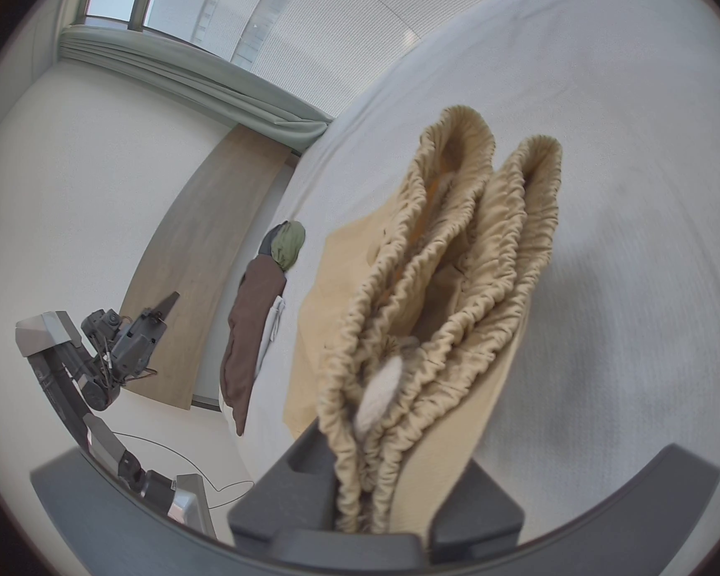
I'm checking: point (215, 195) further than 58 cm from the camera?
Yes
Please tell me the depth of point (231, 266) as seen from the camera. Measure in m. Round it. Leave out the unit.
0.90
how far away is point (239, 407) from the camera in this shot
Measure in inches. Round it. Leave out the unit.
17
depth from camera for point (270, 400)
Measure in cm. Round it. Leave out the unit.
31
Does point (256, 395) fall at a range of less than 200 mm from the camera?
No
